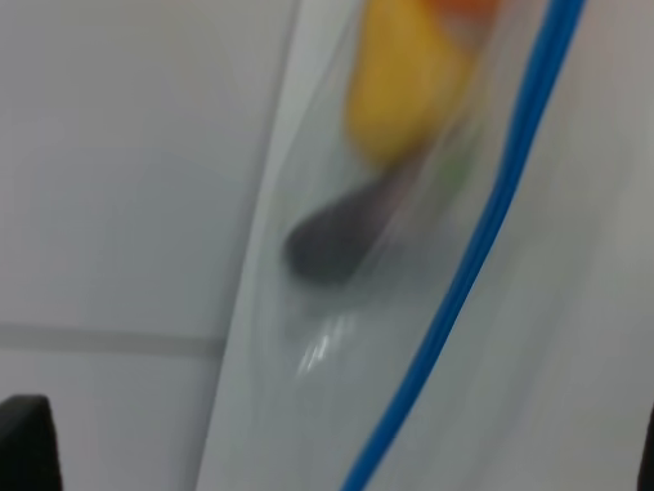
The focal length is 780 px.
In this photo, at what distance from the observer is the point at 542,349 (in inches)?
14.33

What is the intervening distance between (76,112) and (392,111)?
7.48 inches

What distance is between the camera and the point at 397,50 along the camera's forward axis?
420mm

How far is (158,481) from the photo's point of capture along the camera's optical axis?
1.877ft

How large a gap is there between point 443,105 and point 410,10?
0.176 feet

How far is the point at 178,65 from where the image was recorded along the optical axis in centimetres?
48.7

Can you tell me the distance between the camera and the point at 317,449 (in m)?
0.460

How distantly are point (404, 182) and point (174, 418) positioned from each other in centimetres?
25.6

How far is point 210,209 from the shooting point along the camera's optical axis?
526 mm

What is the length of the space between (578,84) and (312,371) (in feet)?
0.730

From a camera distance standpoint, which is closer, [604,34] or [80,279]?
[604,34]

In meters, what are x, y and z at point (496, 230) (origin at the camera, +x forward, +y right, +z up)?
(0.390, 0.085, 0.008)

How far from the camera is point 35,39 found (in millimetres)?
446

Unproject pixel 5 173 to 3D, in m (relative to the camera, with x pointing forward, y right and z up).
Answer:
(0.462, -0.187, 0.042)

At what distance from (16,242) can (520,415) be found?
12.23 inches

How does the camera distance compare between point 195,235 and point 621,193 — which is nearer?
point 621,193

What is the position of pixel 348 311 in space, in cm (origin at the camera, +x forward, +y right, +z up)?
(45.5, 1.2, -3.8)

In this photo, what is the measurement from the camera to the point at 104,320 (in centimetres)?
51.7

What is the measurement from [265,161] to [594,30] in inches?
9.38

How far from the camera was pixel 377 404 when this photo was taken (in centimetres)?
43.1
